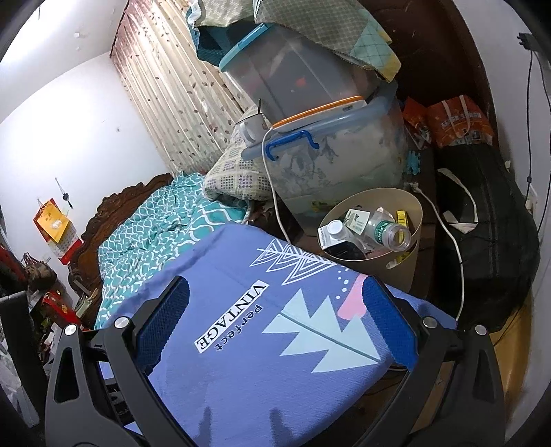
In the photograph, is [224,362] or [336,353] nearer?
[336,353]

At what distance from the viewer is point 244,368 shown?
0.233 meters

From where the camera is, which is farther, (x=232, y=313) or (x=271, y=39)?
(x=271, y=39)

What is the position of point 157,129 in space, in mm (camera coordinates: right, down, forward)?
(-1361, -1062, 2026)

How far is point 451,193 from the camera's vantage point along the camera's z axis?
523 mm

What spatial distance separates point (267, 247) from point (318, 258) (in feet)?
0.511

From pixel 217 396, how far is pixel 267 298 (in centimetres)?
17.9

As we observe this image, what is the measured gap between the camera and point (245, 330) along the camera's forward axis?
0.293 meters

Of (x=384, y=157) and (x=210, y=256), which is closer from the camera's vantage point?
(x=384, y=157)

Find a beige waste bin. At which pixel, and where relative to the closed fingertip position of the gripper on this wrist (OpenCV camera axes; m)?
(412, 203), offset (0.274, -0.072, 0.234)

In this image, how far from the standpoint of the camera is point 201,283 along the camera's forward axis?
0.485 m

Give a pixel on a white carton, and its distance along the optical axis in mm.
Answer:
(332, 234), 340 mm

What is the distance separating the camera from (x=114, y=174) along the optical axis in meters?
1.883

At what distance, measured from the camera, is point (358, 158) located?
17.93 inches

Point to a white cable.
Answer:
(272, 179)

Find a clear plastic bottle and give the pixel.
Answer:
[387, 230]

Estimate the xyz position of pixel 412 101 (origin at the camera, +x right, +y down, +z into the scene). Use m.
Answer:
(0.741, -0.647, 0.836)

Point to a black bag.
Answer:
(489, 241)

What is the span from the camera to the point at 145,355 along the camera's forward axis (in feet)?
0.199

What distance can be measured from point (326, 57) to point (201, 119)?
144.6 centimetres

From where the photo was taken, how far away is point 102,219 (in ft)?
5.743

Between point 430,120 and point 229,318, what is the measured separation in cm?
116.9
